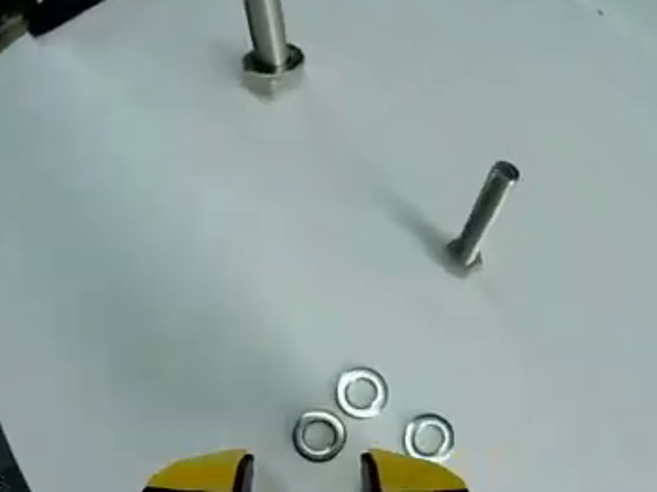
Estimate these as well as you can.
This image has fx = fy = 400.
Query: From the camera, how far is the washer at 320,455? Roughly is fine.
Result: Around 13 centimeters.
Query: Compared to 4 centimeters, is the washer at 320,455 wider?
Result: No.
